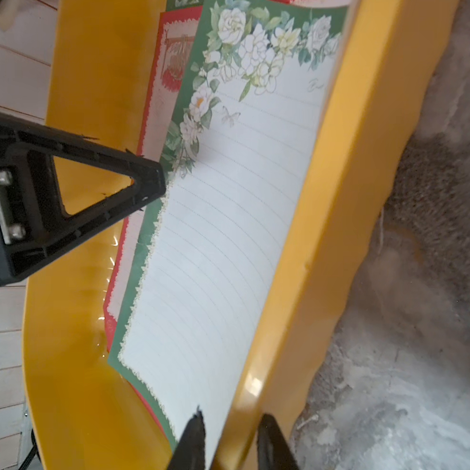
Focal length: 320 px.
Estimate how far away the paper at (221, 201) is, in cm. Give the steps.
Real size ≈ 23.8 cm
Edge pixels: (159, 419), (279, 3)
Size in pixels = √((279 - 159)² + (419 - 3)²) = 433 px
Distance = focal length · real size / size in pixels = 320 · 23.8 / 433 = 17.6 cm
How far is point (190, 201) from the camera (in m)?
0.194
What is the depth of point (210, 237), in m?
0.182
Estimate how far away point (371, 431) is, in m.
0.127
